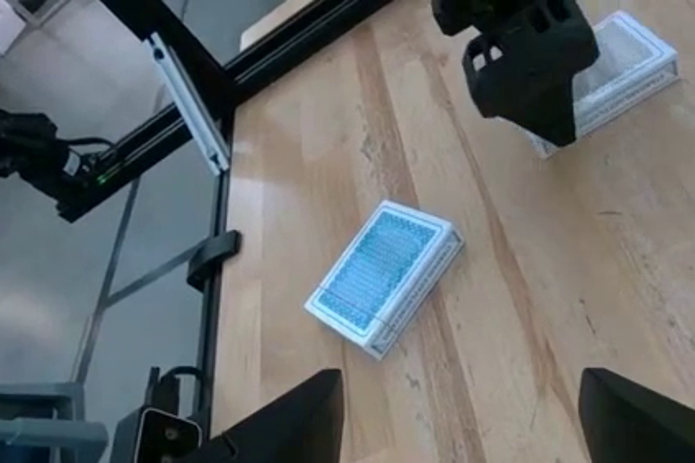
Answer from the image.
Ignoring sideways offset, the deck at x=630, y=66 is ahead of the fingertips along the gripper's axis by 24.2 cm.
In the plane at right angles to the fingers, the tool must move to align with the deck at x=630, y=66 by 11.8 cm right and 7.5 cm up.
